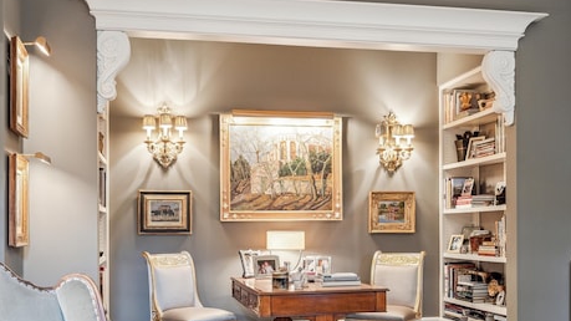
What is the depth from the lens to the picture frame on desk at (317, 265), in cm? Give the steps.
Opposite edges: (300, 266), (331, 266)
True size parallel to the image plane ≈ 27.1 cm
Apparent size = 331 − 300 = 31 px
Focal length ≈ 680 px
Depth = focal length × true size / apparent size = 680 × 27.1 / 31 = 594.5 cm
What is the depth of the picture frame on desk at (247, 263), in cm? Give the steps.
Opposite edges: (248, 249), (248, 277)
True size parallel to the image plane ≈ 25.4 cm
Apparent size = 277 − 249 = 28 px
Depth = focal length × true size / apparent size = 680 × 25.4 / 28 = 616.9 cm
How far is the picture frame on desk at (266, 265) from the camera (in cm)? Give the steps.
Opposite edges: (254, 265), (279, 265)
True size parallel to the image plane ≈ 21.0 cm
Apparent size = 279 − 254 = 25 px
Depth = focal length × true size / apparent size = 680 × 21.0 / 25 = 571.2 cm
